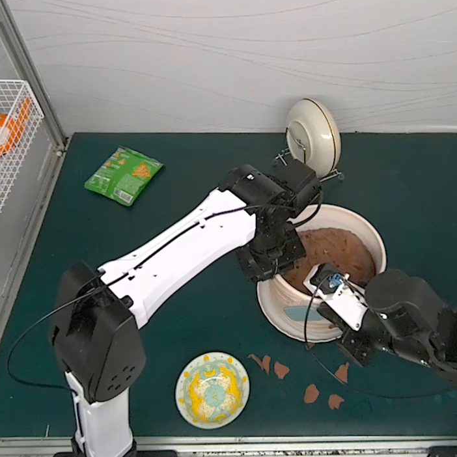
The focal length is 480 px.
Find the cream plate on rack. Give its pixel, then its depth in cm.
(312, 133), 101.1 cm
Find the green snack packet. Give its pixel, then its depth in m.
(125, 174), 1.120 m
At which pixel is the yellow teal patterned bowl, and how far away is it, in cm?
(212, 388), 82.7 cm
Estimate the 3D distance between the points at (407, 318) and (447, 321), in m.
0.055
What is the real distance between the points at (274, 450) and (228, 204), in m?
0.473
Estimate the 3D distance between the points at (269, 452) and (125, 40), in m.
0.866
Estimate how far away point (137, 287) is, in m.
0.481
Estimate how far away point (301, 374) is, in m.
0.858
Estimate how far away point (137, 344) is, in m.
0.477
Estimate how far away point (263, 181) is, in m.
0.607
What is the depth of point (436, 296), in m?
0.536
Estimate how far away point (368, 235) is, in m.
0.865
